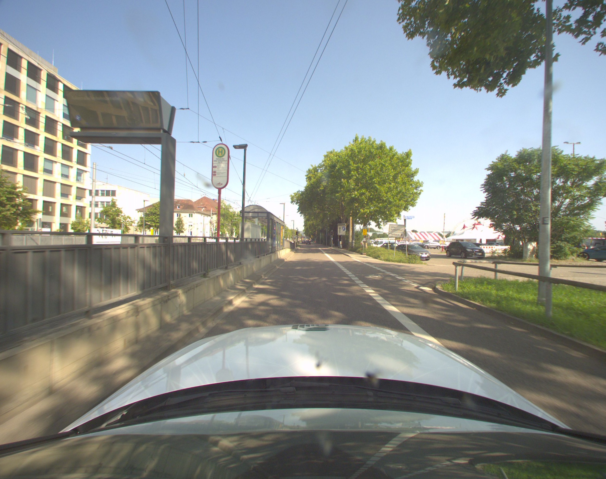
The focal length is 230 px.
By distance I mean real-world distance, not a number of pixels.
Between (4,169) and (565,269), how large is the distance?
4481 cm

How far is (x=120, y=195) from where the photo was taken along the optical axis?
77.2m

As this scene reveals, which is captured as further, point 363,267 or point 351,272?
point 363,267

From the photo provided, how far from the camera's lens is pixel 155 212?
42726 millimetres

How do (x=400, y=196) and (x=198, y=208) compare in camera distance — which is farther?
(x=198, y=208)

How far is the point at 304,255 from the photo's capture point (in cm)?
2105

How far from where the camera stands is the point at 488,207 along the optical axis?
20104 millimetres

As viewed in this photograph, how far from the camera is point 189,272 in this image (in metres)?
4.74

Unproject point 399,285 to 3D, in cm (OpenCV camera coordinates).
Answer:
(292, 149, 716)

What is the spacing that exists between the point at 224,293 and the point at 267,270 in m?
4.50

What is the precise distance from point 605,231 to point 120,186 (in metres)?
115

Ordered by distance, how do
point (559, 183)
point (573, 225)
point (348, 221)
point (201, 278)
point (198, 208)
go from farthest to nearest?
point (198, 208), point (348, 221), point (559, 183), point (573, 225), point (201, 278)

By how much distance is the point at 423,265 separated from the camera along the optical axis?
1465 centimetres

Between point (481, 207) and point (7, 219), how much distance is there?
4331 centimetres

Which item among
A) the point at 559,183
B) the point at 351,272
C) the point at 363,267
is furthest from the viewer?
the point at 559,183

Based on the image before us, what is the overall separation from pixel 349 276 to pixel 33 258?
14.9 m

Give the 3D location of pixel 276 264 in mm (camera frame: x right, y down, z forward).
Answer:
(-1735, 1496, 12972)

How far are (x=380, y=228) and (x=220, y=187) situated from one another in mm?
19004

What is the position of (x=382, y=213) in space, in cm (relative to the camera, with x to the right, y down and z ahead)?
(706, -224, 2130)

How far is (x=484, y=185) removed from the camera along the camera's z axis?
70.1 ft

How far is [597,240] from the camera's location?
32.1 meters

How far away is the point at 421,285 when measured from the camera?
7.19 m

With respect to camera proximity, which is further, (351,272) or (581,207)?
(581,207)
